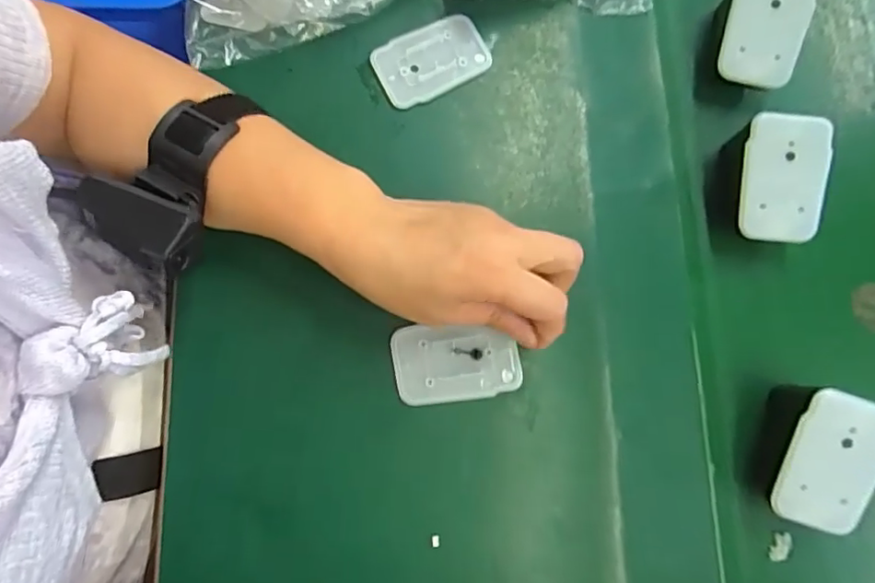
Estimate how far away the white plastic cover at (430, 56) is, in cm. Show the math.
Edges: (380, 85), (480, 36)
True span ≈ 7.0 cm
Span in pixels = √((480 − 380)² + (85 − 36)²) = 111 px
Focal length ≈ 560 px
Depth = focal length × true span ÷ span in pixels = 560 × 7.0 ÷ 111 = 35.3 cm
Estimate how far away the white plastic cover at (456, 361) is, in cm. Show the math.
Edges: (393, 368), (519, 354)
True span ≈ 7.1 cm
Span in pixels = √((519 − 393)² + (368 − 354)²) = 127 px
Depth = focal length × true span ÷ span in pixels = 560 × 7.1 ÷ 127 = 31.3 cm
